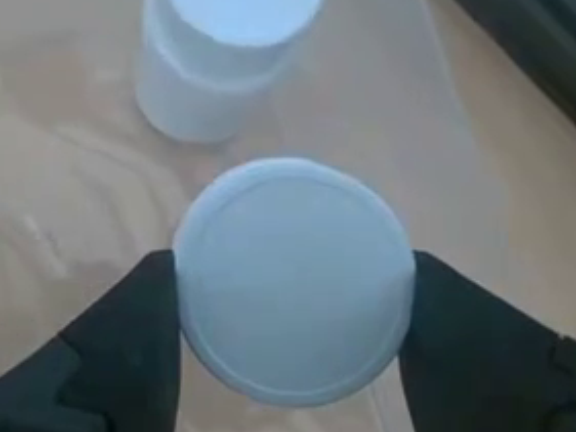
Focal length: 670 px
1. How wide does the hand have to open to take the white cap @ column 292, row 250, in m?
0.034 m
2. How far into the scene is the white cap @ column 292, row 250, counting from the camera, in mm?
97 mm
